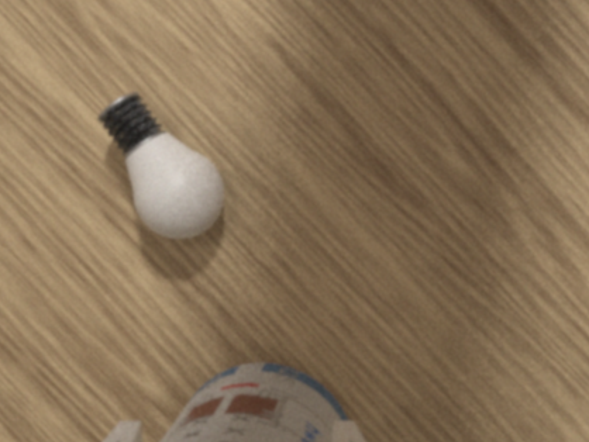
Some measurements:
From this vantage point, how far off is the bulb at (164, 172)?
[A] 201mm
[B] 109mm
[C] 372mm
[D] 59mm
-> A
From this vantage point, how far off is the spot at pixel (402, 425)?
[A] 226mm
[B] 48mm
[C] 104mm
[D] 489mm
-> A
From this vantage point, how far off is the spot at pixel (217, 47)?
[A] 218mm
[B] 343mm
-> A
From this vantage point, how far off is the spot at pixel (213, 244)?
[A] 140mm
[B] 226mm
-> B
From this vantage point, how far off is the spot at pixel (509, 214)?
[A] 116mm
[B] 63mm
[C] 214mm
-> C
